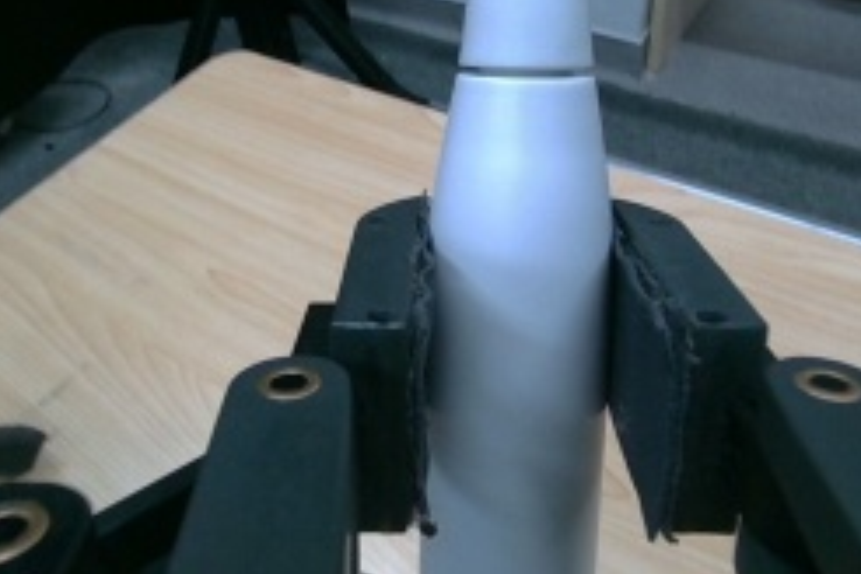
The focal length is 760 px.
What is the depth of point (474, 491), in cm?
9.4
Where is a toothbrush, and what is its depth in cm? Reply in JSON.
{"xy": [519, 302], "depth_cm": 8.8}
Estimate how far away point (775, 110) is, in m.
1.381
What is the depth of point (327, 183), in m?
0.472
